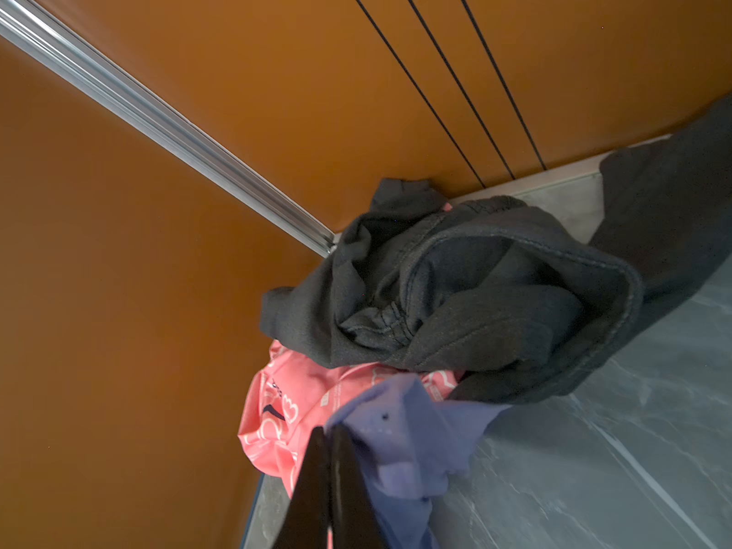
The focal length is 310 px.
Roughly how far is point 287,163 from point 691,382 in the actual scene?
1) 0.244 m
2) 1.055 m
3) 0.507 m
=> 3
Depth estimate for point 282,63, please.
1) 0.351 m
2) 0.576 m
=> 1
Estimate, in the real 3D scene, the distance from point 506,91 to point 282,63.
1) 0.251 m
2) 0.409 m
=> 1
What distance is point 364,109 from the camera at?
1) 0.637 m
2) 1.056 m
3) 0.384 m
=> 3
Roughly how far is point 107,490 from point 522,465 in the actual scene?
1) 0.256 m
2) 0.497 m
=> 2
